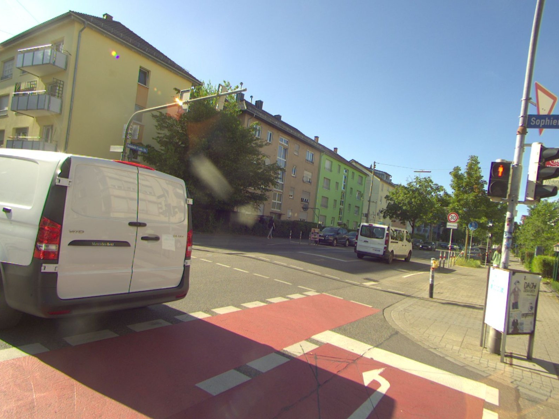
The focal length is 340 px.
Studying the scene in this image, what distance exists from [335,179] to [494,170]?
4977cm

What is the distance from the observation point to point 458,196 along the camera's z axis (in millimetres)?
23673

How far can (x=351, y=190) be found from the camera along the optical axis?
60.7m

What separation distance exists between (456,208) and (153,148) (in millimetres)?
22758

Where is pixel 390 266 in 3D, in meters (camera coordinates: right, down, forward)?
(5.61, 2.78, 17.19)

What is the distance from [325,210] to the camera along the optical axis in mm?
52371

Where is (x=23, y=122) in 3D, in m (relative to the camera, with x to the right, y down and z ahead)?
(-18.39, -6.04, 25.43)

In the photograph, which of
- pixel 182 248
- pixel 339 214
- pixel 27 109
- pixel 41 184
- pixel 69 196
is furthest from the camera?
pixel 339 214

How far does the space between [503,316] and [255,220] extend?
24.3m

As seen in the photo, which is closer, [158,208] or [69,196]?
[69,196]

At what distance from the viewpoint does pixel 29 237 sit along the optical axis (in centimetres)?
318

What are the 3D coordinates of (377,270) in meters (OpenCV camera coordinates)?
(4.27, 2.57, 14.85)

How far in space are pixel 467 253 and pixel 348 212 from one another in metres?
31.9

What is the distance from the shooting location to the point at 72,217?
123 inches

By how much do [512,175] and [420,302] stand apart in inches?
175

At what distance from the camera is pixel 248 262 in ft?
37.7

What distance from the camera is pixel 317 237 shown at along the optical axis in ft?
89.8

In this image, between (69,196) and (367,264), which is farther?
(367,264)

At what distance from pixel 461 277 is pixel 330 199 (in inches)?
1522

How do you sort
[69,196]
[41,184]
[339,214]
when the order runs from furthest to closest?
[339,214] > [41,184] > [69,196]

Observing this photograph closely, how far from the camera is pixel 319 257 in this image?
16.7 metres

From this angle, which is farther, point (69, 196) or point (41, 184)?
point (41, 184)

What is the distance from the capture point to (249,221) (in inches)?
1109
